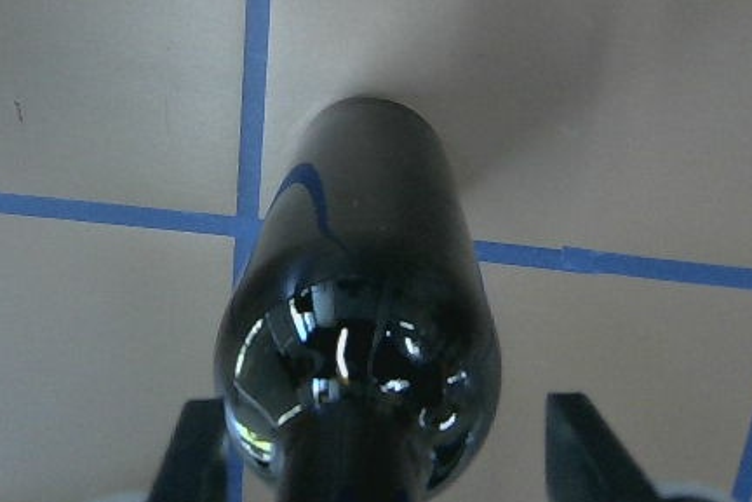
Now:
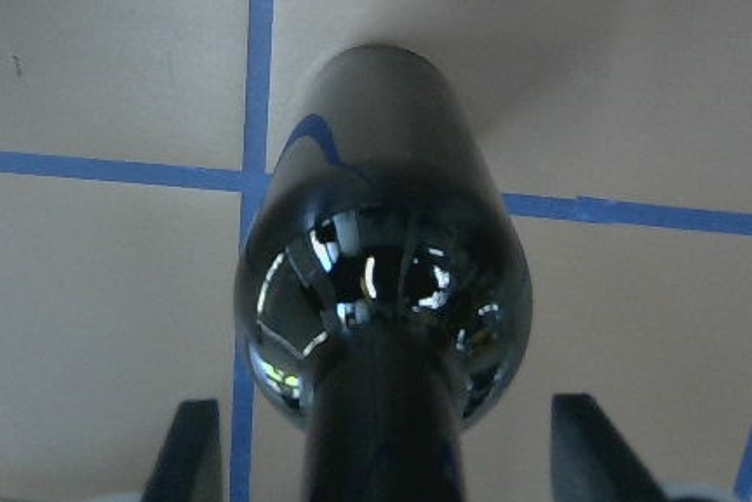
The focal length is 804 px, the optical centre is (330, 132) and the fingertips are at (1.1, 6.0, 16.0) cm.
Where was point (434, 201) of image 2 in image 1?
[407, 275]
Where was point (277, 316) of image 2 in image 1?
[253, 382]
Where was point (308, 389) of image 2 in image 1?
[280, 455]
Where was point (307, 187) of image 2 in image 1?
[289, 255]
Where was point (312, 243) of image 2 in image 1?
[290, 311]
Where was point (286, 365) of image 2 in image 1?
[260, 429]
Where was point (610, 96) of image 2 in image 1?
[595, 151]
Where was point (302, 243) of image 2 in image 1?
[281, 310]
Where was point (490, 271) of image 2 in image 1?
[458, 341]
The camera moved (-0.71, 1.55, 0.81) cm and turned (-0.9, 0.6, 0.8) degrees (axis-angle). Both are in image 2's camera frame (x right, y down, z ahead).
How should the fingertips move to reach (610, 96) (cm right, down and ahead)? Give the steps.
Same point in image 1: (595, 151)
Lens distortion: small
With the camera's turn undone = (595, 151) rotated by (0.9, -0.6, -0.8) degrees = (586, 135)
Shift in y = 135 - 96 = 39 px
Pixels from centre = 135 - 132 = 3 px
Depth = (focal length * move down - pixels from centre * move ahead) / shift = (804 * 1.55 - 3 * 0.81) / 39 = (1246.2 - 2.43) / 39 = 1243.77 / 39 = 31.9 cm
Right of the camera = (x - centre x) * depth / focal length = (610 - 330) * 31.9 / 804 = 11.1 cm
Down from the camera = (y - centre y) * depth / focal length = (96 - 132) * 31.9 / 804 = -1.4 cm
From the fingertips = (right, down, depth) - fingertips = (11.1, -1.4, 31.9) - (1.1, 6.0, 16.0) = (10.0, -7.4, 15.9) cm
Would the fingertips close on that exact spot? no
